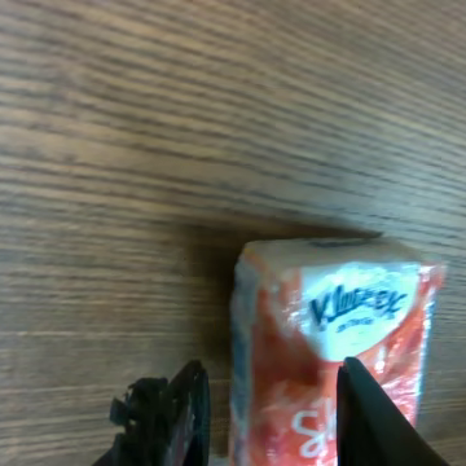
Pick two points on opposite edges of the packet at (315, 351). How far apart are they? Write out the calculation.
Real size ≈ 5.3 cm
Edge pixels: (234, 350), (424, 354)
Size in the image = sqrt((424 - 234)^2 + (354 - 350)^2) = 190 px
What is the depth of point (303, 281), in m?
0.09
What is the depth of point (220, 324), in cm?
11.8
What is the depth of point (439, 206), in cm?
14.2
